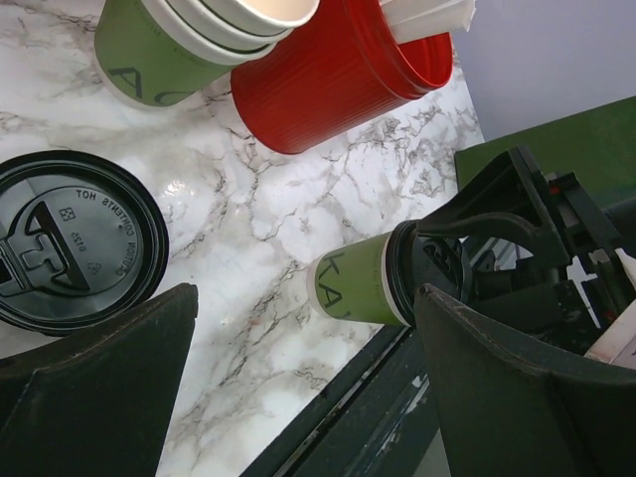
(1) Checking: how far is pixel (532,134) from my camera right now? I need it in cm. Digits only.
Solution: 56.0
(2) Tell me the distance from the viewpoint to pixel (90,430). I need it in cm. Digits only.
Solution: 8.2
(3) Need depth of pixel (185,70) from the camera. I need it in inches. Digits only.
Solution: 8.6
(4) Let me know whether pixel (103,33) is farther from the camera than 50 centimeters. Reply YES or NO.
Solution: NO.
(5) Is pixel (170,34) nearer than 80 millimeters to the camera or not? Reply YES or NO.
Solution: NO.
